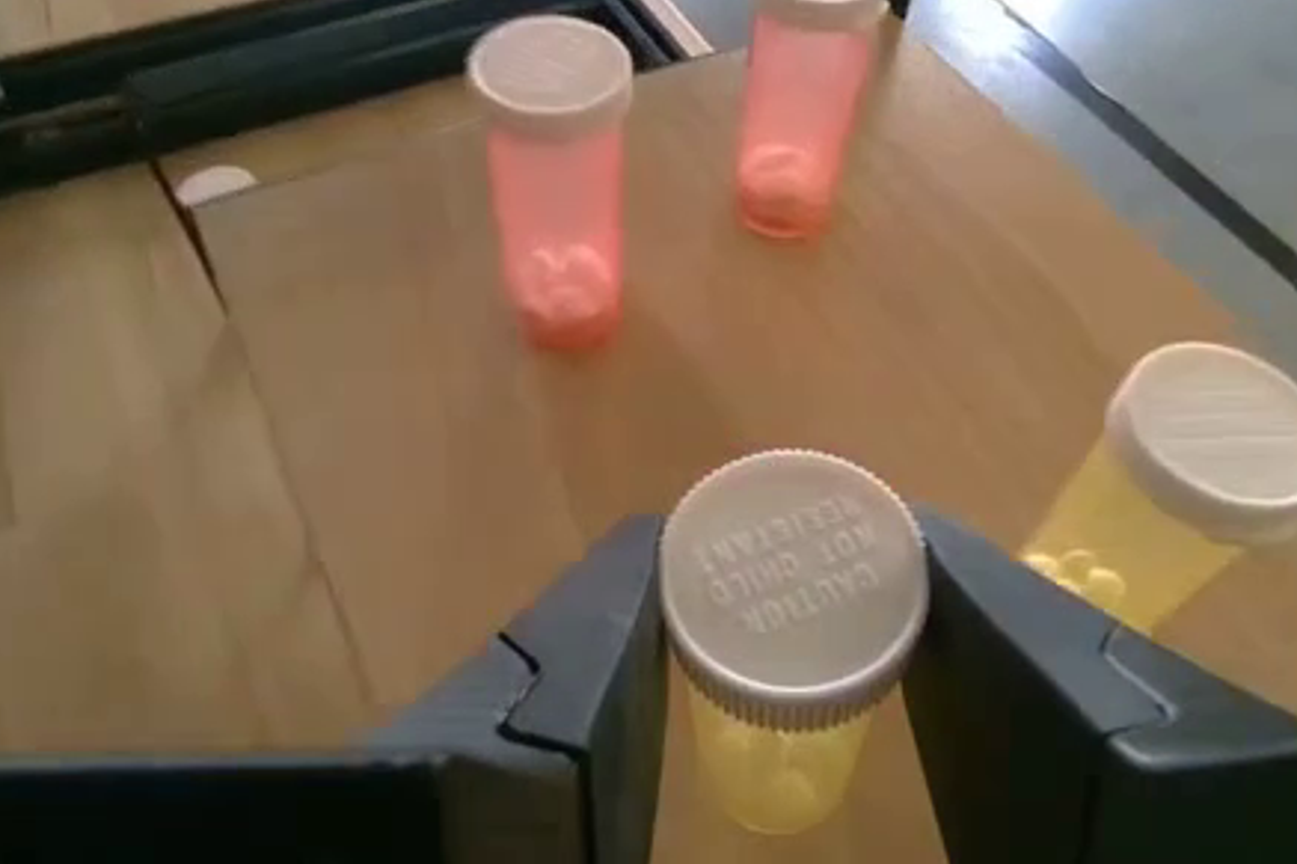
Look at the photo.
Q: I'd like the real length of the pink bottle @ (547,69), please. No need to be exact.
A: 6 cm
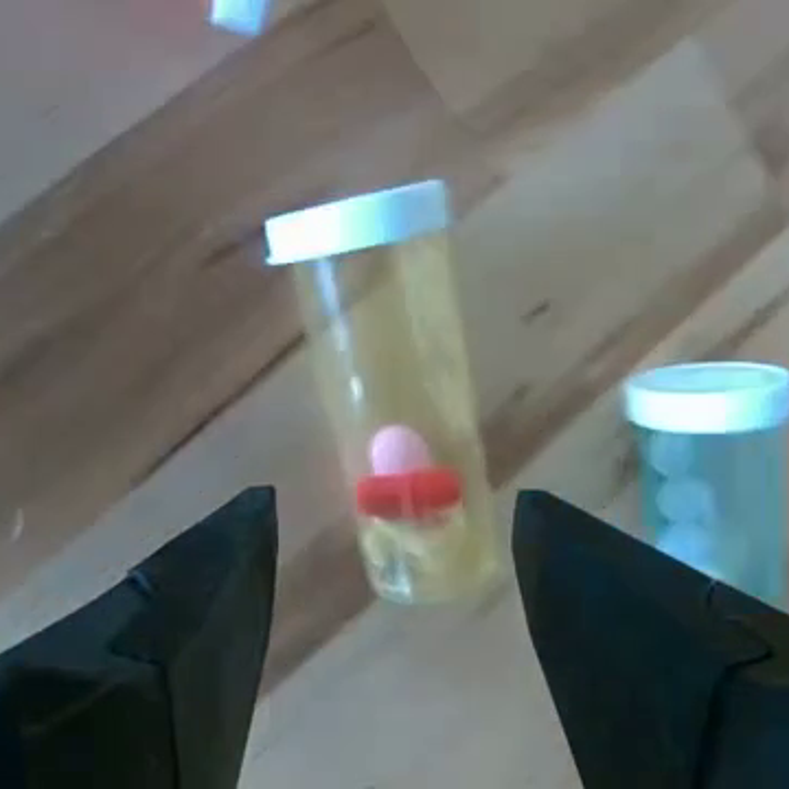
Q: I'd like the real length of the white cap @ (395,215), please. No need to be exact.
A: 3 cm
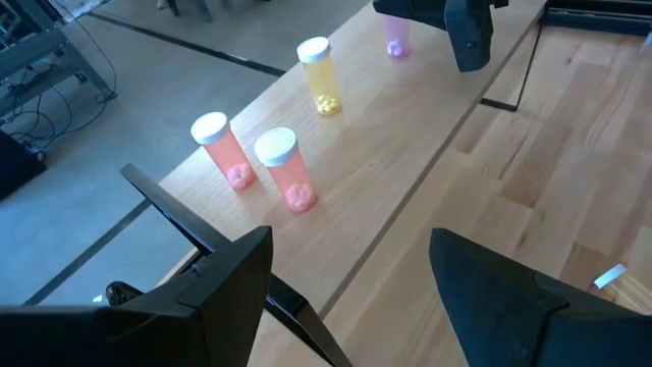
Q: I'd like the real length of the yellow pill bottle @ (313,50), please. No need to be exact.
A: 7 cm
